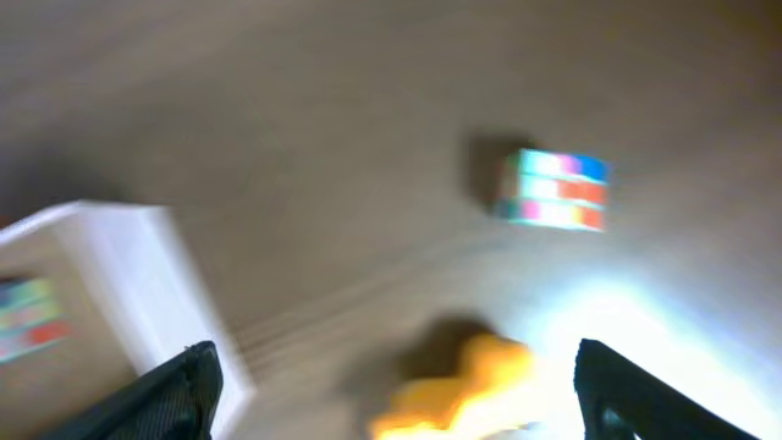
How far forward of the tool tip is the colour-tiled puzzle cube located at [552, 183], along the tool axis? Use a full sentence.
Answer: Measured along the approach axis, the fingertips are short of the colour-tiled puzzle cube located at [552, 183] by 21.9 cm.
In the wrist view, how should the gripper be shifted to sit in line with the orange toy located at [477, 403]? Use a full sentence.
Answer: Aligning the claw with the orange toy located at [477, 403] in the gripper's own frame takes 6.7 cm right and 18.0 cm down.
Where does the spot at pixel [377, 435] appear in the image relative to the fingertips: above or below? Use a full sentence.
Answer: In the image, the spot at pixel [377, 435] is below the fingertips.
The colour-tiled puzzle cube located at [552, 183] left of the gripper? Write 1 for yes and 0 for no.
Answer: 0
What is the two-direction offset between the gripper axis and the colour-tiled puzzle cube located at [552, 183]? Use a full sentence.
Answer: To line the gripper up with the colour-tiled puzzle cube located at [552, 183] in its own frame, it should move 12.6 cm right and 3.2 cm down.
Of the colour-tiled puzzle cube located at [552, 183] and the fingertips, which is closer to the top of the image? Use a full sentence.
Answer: The colour-tiled puzzle cube located at [552, 183] is nearer the top of the image than the fingertips.
